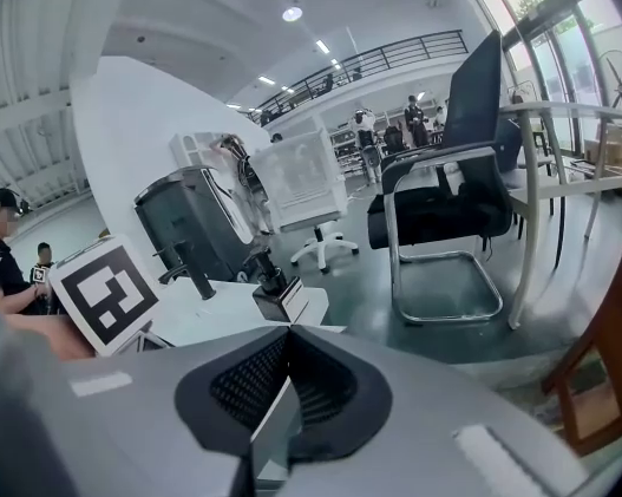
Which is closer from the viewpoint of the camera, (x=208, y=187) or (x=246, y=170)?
(x=208, y=187)

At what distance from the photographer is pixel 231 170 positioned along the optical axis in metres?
2.20

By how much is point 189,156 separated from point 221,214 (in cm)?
162.2

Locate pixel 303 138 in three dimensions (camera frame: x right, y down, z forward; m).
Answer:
(-0.026, -0.573, 0.833)

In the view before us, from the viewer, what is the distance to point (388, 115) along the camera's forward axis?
4420 mm

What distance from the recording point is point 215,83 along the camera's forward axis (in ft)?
12.72

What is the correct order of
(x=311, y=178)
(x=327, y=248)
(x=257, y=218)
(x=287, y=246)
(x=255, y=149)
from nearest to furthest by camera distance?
(x=311, y=178), (x=327, y=248), (x=287, y=246), (x=257, y=218), (x=255, y=149)

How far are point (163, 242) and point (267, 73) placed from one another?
21.524ft

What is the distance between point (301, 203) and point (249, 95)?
6.87 m

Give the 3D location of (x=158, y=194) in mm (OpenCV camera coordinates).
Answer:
(-1079, -382, 963)

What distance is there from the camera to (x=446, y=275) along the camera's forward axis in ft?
2.74

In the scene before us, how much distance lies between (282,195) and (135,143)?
220.0 centimetres

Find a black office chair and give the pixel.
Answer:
[453, 188]

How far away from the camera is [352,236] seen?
1618mm

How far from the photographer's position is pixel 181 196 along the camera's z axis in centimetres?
100.0

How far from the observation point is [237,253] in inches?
55.24

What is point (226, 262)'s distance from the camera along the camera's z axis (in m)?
1.25

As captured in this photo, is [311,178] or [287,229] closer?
[311,178]
